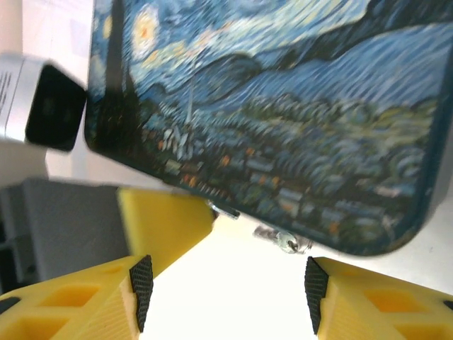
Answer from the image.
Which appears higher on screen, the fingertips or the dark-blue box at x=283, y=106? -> the dark-blue box at x=283, y=106
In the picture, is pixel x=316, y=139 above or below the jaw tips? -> above
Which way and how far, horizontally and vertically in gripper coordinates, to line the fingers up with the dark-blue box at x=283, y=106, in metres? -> right: 0.018 m; up: 0.050 m
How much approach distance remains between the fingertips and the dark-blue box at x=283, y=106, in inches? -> roughly 0.9 in
